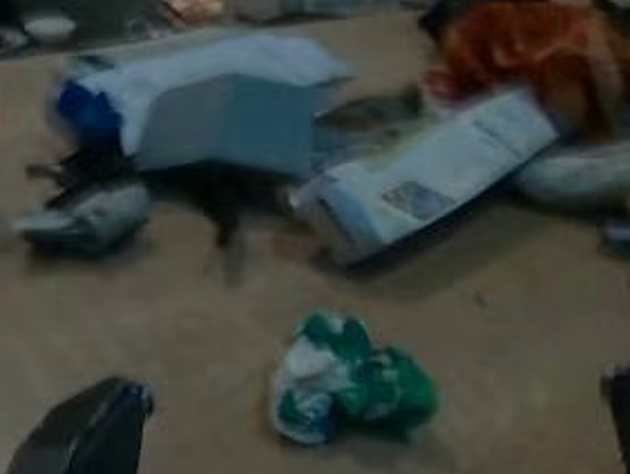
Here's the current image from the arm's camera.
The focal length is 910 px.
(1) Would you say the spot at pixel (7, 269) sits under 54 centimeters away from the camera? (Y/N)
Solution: Y
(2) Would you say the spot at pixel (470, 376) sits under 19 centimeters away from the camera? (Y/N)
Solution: N
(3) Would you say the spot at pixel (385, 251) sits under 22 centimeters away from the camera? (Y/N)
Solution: N
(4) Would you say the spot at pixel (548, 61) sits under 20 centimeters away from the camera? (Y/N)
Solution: N
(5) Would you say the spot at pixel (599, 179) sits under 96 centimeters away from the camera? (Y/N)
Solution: Y
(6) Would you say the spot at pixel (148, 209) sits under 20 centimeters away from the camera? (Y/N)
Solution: N
